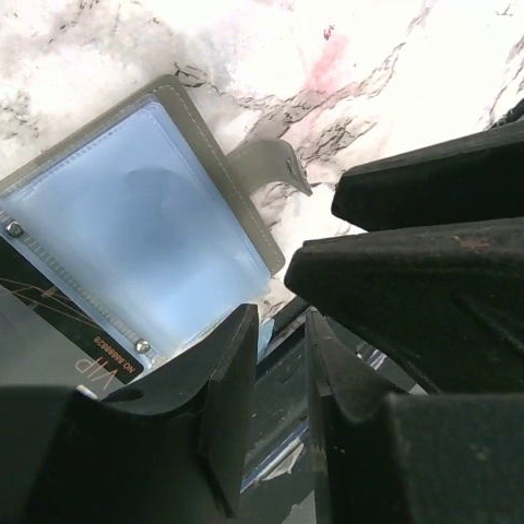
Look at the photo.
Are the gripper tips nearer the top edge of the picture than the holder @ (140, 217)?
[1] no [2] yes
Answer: 1
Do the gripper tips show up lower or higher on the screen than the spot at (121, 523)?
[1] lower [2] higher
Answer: 2
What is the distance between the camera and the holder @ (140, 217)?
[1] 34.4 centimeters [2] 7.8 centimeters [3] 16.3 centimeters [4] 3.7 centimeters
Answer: 3
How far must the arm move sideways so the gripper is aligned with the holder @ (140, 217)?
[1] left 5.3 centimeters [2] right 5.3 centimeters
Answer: 1
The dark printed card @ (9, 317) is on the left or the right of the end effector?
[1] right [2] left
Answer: 2
